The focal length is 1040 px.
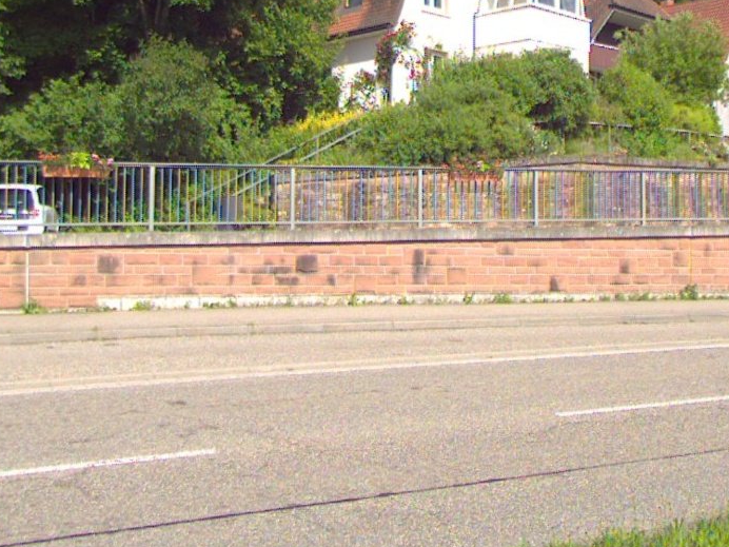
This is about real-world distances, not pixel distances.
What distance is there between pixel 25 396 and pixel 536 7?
29795 millimetres

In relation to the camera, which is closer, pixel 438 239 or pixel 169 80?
pixel 438 239

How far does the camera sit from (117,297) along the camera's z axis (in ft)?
50.6

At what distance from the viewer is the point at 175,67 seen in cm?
2316

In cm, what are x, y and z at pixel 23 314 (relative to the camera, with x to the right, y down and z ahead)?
(-437, 50, 1326)

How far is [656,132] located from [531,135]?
5.80 meters

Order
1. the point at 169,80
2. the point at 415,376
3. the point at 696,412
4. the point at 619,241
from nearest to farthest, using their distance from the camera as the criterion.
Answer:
the point at 696,412 → the point at 415,376 → the point at 619,241 → the point at 169,80

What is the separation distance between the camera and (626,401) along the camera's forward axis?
8609mm

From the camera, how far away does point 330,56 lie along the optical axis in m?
35.8

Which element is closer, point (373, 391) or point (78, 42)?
point (373, 391)

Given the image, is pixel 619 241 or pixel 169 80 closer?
pixel 619 241

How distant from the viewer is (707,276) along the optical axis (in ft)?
65.1

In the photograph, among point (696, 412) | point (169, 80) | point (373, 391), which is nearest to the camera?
point (696, 412)

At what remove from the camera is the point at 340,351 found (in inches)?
438

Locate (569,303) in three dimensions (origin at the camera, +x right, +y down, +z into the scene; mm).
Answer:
(3154, 431, 16088)

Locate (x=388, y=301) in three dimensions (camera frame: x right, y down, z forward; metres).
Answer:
(0.35, 0.41, 15.89)

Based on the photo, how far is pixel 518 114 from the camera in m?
26.1

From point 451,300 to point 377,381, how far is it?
22.7 ft

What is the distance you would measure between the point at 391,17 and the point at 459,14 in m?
8.40

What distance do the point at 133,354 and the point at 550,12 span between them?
28.3 meters

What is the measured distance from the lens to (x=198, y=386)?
30.1ft

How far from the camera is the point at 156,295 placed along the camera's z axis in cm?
1570

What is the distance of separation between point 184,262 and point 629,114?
56.6 ft
